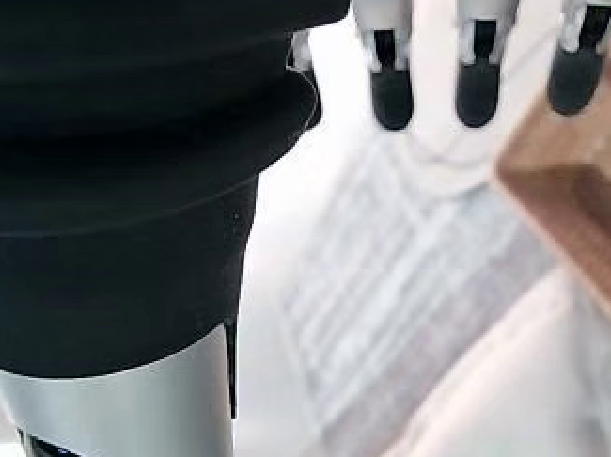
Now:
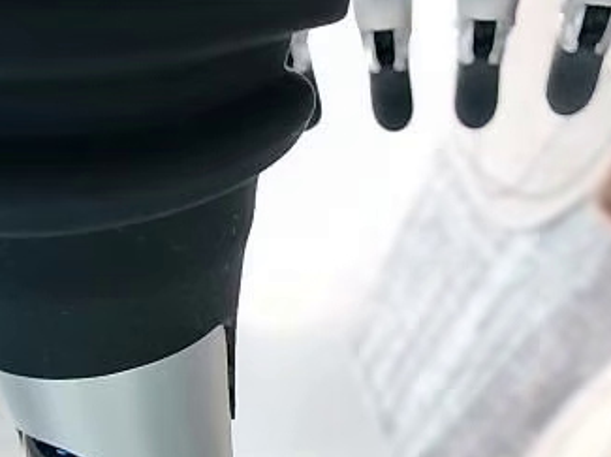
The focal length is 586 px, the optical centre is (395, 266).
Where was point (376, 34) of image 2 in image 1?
on the gripper
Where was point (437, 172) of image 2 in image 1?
[372, 134]
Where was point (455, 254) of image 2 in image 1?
[384, 218]
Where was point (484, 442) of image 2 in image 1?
[399, 400]
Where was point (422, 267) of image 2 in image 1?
[353, 230]
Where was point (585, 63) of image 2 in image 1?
on the gripper
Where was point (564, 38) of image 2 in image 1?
on the gripper
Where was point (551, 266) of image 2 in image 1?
[470, 233]
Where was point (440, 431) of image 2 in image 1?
[361, 389]
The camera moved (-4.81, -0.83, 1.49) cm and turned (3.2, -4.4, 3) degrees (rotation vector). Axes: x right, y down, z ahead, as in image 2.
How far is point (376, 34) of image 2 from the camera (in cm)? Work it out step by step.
In image 1: it moves with the camera, so can't triangulate
Estimated depth ≈ 14.3 cm
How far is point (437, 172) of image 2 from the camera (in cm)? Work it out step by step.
In image 1: (372, 134)
Lens distortion: small
Corrected for the turn = (372, 134) rotated by (-3.2, 4.4, -3) degrees = (411, 168)
Parallax in x = 411 − 437 = -26 px
Pixels from centre = 411 − 395 = 16 px
Depth = (focal length × move right − pixels from centre × move ahead) / parallax = (586 × (-4.81) − 16 × 1.49) / (-26) = (-2818.66 − 23.84) / (-26) = -2842.5 / (-26) = 109.3 cm
